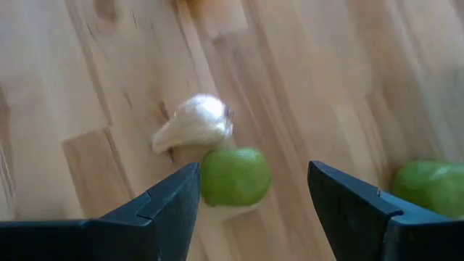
Along the gripper's pointing direction, the garlic at pixel 200,126 lies ahead of the fingertips by two inches.
Measured from the fingertips, the smooth round lime at pixel 234,170 is two inches away.
The sideways correction needed to align the end effector with the green lime at pixel 429,180 is five inches right.
Compared with the jaws, the garlic at pixel 200,126 is off to the left.
